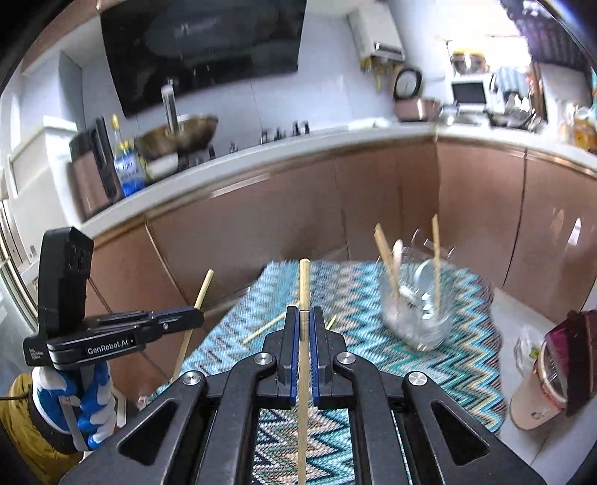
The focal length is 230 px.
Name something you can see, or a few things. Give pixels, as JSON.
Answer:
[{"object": "maroon lid", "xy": [537, 392]}, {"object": "glass jar", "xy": [418, 313]}]

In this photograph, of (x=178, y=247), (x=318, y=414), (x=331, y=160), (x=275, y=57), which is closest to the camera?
(x=318, y=414)

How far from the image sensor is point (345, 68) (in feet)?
3.480

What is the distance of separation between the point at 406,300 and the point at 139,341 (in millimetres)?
329

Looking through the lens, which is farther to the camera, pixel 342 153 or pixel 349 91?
pixel 349 91

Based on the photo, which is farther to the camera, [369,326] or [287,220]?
[287,220]

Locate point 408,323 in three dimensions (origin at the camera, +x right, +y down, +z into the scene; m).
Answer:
(0.165, 0.109, 0.327)

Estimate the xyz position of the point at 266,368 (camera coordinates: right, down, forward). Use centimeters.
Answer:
(-1.3, 4.0, 7.3)

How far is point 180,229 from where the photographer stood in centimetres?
53.7

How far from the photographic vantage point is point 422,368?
30.0 cm

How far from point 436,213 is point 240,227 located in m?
0.938

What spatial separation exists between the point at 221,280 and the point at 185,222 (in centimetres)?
20.3

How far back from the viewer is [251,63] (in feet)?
2.563

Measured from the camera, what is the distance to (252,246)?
0.651 meters

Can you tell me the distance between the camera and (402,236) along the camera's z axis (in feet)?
3.075

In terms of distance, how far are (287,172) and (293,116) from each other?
2.225ft

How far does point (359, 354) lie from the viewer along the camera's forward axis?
0.360 m

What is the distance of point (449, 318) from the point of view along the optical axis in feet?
0.973
